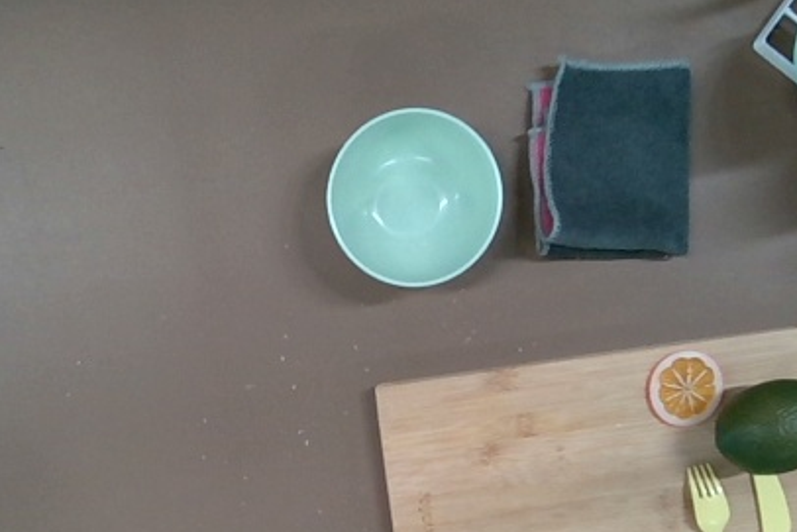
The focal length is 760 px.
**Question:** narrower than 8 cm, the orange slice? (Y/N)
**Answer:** Y

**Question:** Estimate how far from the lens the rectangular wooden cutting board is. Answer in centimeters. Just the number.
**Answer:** 59.0

